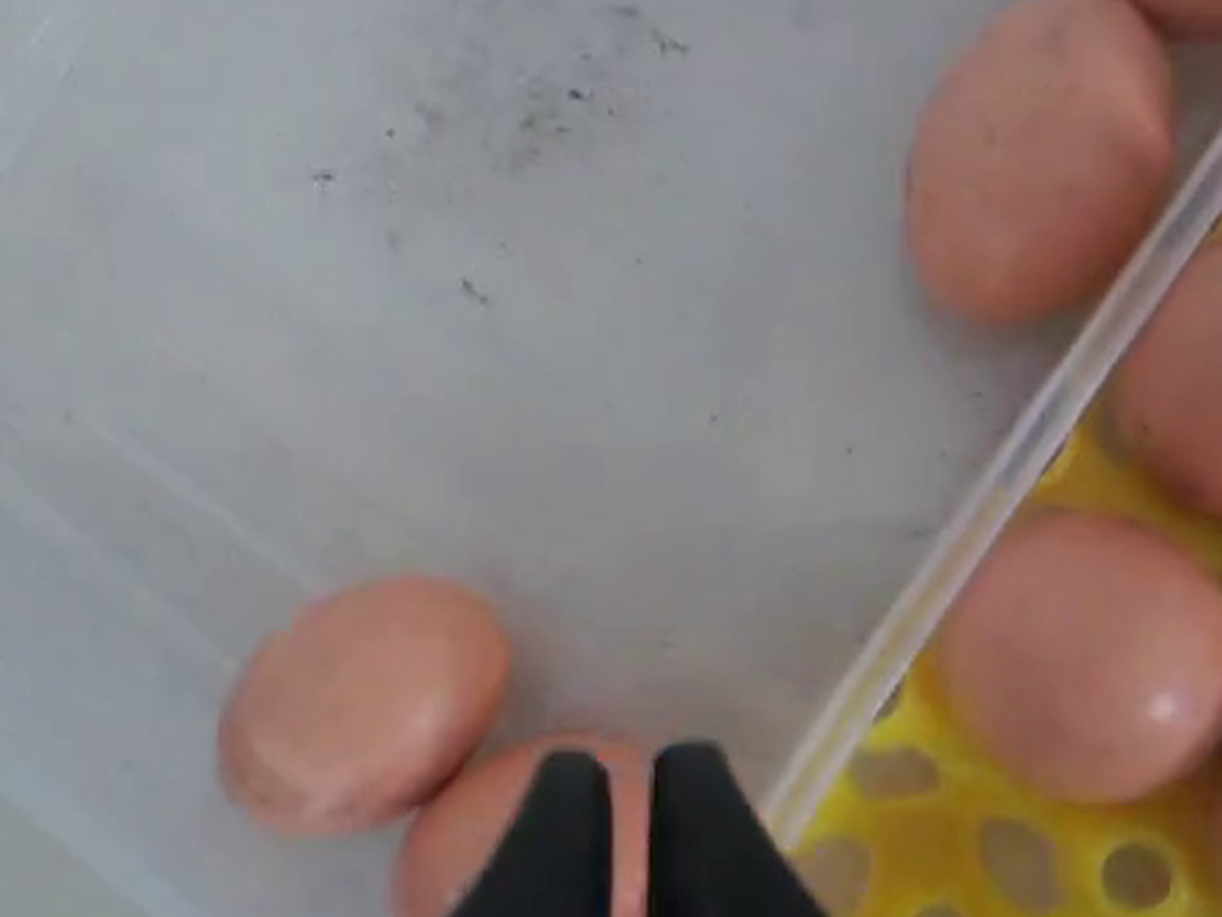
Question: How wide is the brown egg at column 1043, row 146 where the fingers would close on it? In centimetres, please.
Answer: 4.4 cm

